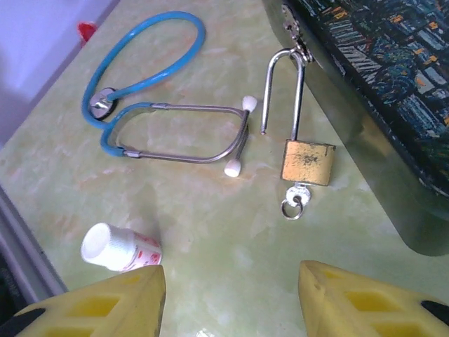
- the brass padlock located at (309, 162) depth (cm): 17
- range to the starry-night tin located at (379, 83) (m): 0.10
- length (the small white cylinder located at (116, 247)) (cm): 6
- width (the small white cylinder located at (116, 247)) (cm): 3
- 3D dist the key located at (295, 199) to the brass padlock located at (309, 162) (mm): 28
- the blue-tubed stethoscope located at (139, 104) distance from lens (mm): 298
